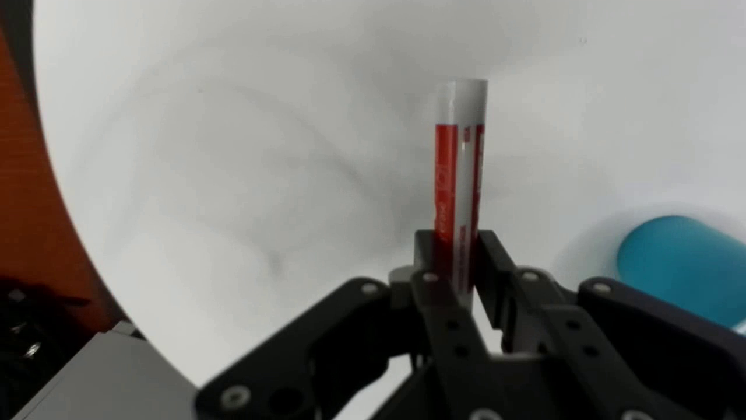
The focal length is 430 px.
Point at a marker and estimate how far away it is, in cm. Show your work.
Location: (462, 94)
Edge pixels: (434, 191), (480, 194)
Apparent size = √((480 - 434)² + (194 - 191)²) = 46 px
Real size ≈ 1.6 cm
Distance from the camera = focal length × real size / apparent size = 430 × 1.6 / 46 = 15.0 cm
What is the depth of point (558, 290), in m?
0.123
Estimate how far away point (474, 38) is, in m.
0.247
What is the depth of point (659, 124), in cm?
26.3
